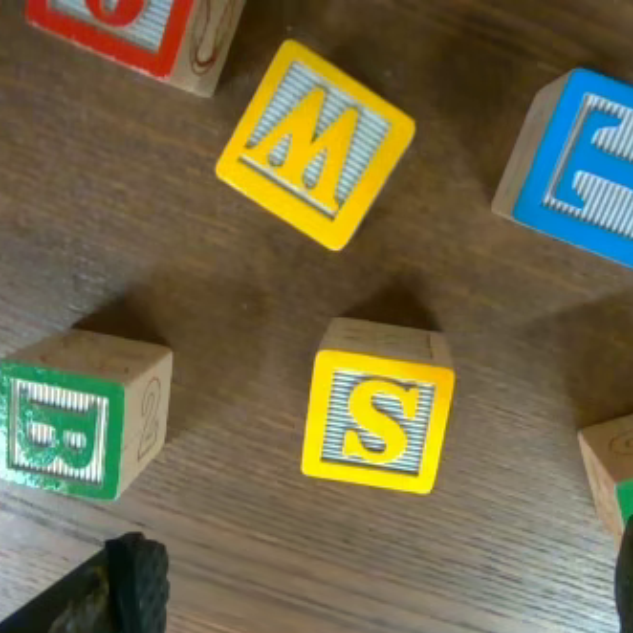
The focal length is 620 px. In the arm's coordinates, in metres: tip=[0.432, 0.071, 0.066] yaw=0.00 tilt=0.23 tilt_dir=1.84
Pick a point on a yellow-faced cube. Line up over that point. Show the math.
Yellow-faced cube: at (383, 364)
Going straight down, the gripper lands at: (379, 452)
Offset right in the picture ≈ 0.001 m
Offset up in the picture ≈ 0.021 m
Picture right, in the arm's axes = (cos(yaw), sin(yaw)) = (cos(0.00), sin(0.00)) = (1.000, 0.000)
Picture up, in the arm's axes = (-sin(yaw), cos(yaw)) = (0.000, 1.000)
Move = offset right × picture right + offset up × picture up = 0.001 × (1.000, 0.000) + 0.021 × (0.000, 1.000) = (0.001, 0.021) m
New position = tip + move = (0.432, 0.071) + (0.001, 0.021) = (0.433, 0.092) m
Length of the move = √(0.001² + 0.021²) = 0.021 m
Lined up before moving (within 0.02 m)? 0.021 ≥ 0.02, so no
